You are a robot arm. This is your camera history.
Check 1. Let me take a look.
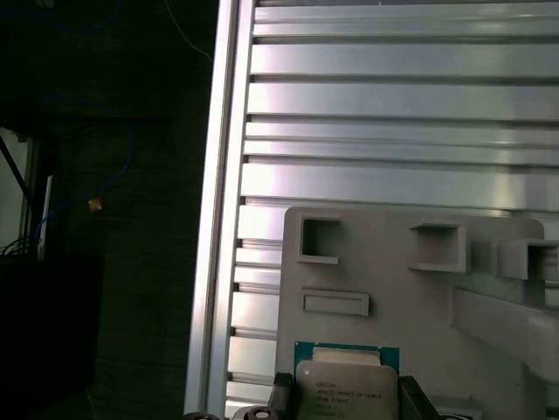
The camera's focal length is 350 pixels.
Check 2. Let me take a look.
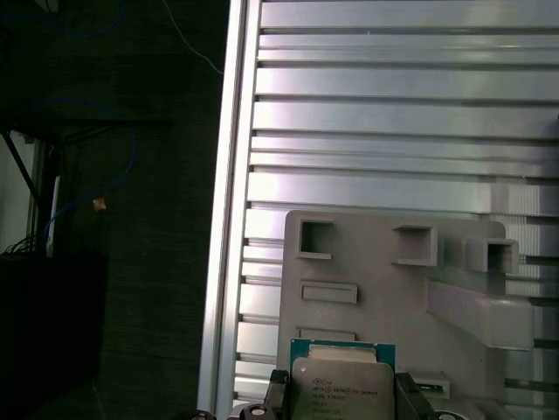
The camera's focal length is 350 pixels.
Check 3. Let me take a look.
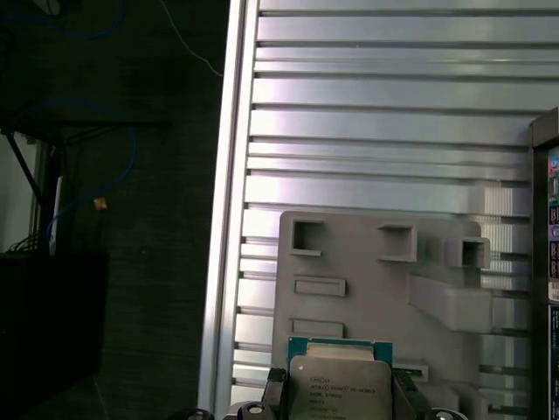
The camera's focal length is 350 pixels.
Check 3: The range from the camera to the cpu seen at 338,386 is 0.15 m.
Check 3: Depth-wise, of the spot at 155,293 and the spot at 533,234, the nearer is the spot at 533,234.
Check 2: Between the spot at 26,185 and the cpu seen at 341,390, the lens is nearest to the cpu seen at 341,390.
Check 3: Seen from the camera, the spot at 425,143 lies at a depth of 0.38 m.
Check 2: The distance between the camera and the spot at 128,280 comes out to 1.23 m.
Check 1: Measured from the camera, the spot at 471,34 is 0.32 m away.
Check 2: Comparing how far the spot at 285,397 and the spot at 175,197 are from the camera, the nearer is the spot at 285,397.
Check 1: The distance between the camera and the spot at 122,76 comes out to 1.24 m.
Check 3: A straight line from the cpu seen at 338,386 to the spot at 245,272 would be 0.25 m long.
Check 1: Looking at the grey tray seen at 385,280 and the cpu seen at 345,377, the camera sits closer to the cpu.
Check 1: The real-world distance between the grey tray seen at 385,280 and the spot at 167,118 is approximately 1.12 m.
